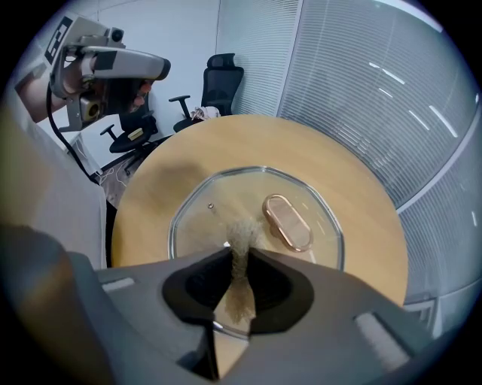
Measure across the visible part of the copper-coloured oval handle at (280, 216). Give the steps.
Real size ~ 7.2 cm
Opposite edges: (265, 198), (307, 250)
Size in the image = sqrt((307 - 265)**2 + (250 - 198)**2) = 67 px
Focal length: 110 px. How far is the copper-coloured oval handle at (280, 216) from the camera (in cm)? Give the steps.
Distance from the camera = focal length * real size / size in the image = 110 * 7.2 / 67 = 11.8 cm
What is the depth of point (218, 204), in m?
0.200
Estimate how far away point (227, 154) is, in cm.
29.5
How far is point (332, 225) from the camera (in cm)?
19.5
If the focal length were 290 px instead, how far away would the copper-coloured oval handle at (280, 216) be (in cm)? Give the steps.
Distance from the camera = focal length * real size / size in the image = 290 * 7.2 / 67 = 31.2 cm
